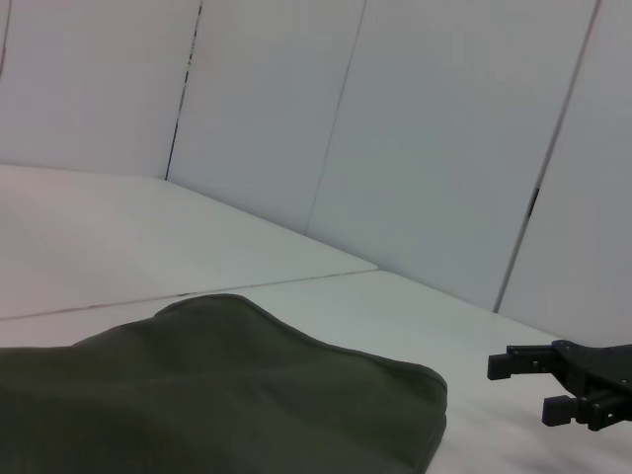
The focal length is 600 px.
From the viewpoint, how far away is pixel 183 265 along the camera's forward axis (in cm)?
73.7

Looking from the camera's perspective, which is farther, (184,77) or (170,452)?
(184,77)

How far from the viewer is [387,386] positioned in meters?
0.528

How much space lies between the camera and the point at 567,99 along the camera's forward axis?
86.2 cm

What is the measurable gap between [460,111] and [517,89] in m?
0.090

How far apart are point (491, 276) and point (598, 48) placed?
13.98 inches

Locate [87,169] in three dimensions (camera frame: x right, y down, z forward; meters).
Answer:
(-0.427, -0.138, 1.167)

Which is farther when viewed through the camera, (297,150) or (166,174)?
(166,174)

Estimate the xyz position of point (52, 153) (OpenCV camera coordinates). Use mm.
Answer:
(-464, -159, 1099)

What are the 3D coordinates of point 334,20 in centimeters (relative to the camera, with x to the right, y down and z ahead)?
(4.4, -39.0, 106.9)

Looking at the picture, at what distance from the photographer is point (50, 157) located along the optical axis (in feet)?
3.610

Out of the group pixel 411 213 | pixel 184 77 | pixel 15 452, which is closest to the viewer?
pixel 15 452

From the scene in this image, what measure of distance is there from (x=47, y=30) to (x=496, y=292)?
849 mm

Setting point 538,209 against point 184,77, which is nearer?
point 538,209

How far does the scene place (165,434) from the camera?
1.234 feet

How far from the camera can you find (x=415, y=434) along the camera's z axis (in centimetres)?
46.6

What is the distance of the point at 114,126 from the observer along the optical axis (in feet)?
3.862

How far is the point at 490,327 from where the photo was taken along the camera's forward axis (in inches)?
33.11

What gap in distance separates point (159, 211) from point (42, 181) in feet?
0.643

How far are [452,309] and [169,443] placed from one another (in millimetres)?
593

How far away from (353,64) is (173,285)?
579 mm

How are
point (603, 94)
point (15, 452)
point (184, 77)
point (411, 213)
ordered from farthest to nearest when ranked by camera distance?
1. point (184, 77)
2. point (411, 213)
3. point (603, 94)
4. point (15, 452)

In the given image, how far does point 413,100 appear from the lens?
99.3 cm
